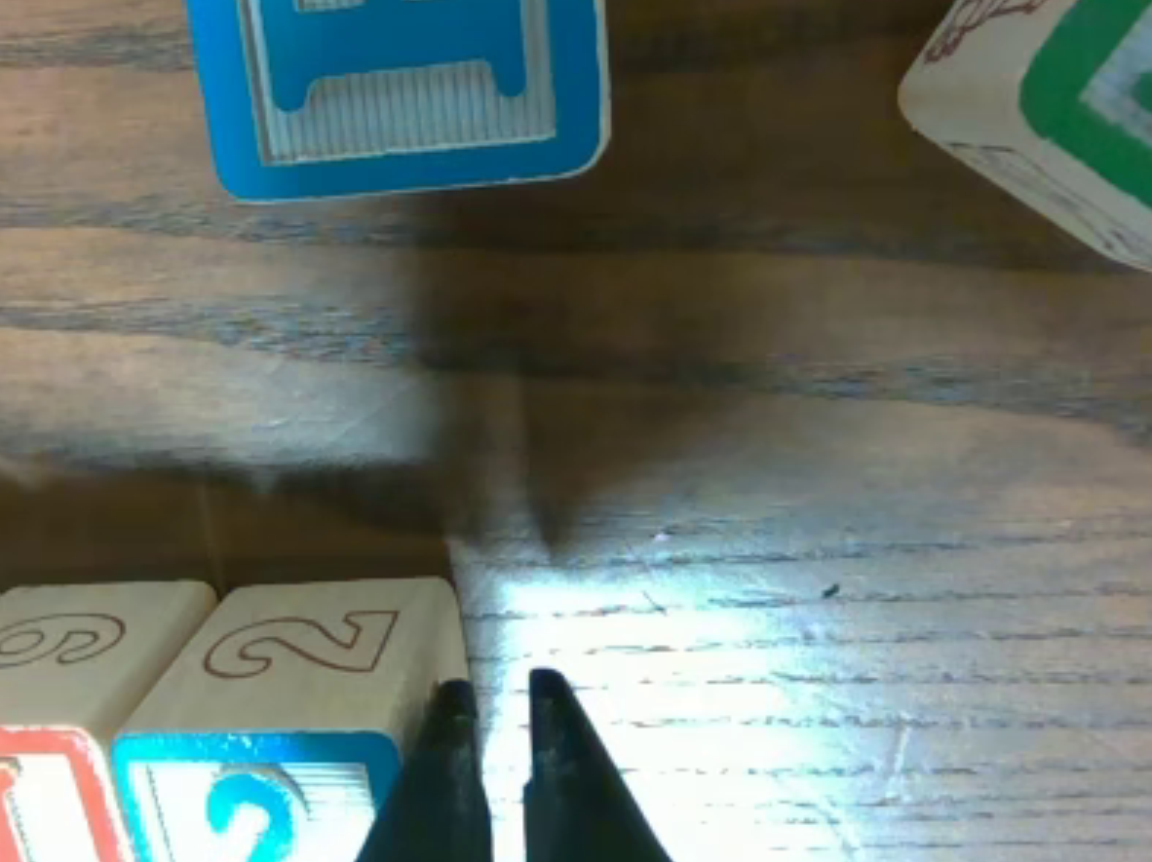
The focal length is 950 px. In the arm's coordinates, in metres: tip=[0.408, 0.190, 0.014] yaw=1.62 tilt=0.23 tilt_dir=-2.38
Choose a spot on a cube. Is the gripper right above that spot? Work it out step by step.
Cube: at (273, 729)
Going straight down, the gripper lands at: (503, 647)
Gap right in the picture: about -0.019 m
Gap up in the picture: about 0.006 m (as if seen from straight overhead; perspective puts the point's pixel below the landing spot)
Picture right, in the arm's axes = (cos(yaw), sin(yaw)) = (cos(1.62), sin(1.62)) = (-0.049, 0.999)
Picture up, in the arm's axes = (-sin(yaw), cos(yaw)) = (-0.999, -0.049)
Move = gap right * picture right + gap up * picture up = -0.019 * (-0.049, 0.999) + 0.006 * (-0.999, -0.049) = (-0.005, -0.019) m
New position = tip + move = (0.408, 0.190) + (-0.005, -0.019) = (0.403, 0.171) m
Length of the move = sqrt((-0.005)^2 + (-0.019)^2) = 0.01965 m
Lined up (within 0.02 m)? 0.01965 < 0.02, so yes
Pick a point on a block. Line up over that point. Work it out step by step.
Block: at (390, 1)
Going straight down, the gripper lands at: (503, 647)
Gap right in the picture: about -0.006 m
Gap up in the picture: about 0.068 m
Picture right, in the arm's axes = (cos(yaw), sin(yaw)) = (cos(1.62), sin(1.62)) = (-0.049, 0.999)
Picture up, in the arm's axes = (-sin(yaw), cos(yaw)) = (-0.999, -0.049)
Move = gap right * picture right + gap up * picture up = -0.006 * (-0.049, 0.999) + 0.068 * (-0.999, -0.049) = (-0.068, -0.009) m
New position = tip + move = (0.408, 0.190) + (-0.068, -0.009) = (0.340, 0.181) m
Length of the move = sqrt((-0.068)^2 + (-0.009)^2) = 0.069 m
Already lined up (within 0.02 m)? 0.069 >= 0.02, so no
